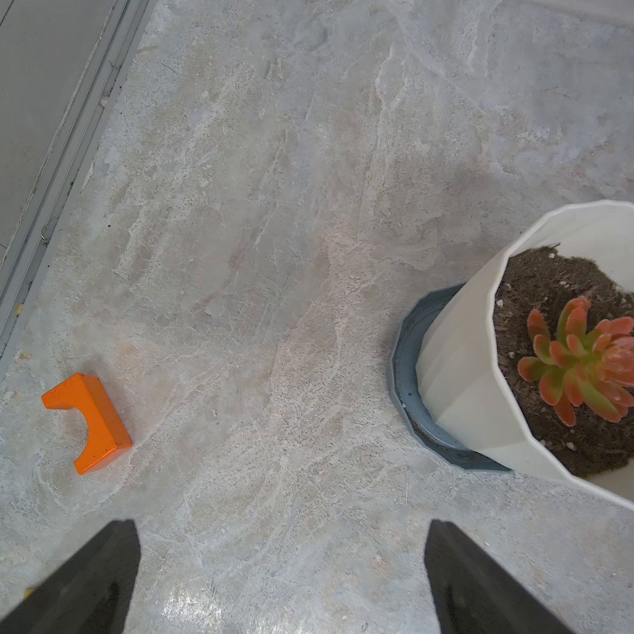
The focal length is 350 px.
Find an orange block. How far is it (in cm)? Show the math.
Position in the image: (80, 392)
Opposite edges: (65, 380), (108, 462)
Size in the image = sqrt((108 - 65)^2 + (462 - 380)^2) = 93 px
True size ≈ 6.4 cm
Depth = focal length * true size / size in the image = 350 * 6.4 / 93 = 24.1 cm
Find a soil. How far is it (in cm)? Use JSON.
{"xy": [545, 278], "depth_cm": 21.7}
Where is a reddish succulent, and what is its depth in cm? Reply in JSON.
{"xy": [584, 366], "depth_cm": 18.9}
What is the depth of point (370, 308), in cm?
29.8
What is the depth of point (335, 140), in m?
0.331
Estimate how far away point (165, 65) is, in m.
0.345
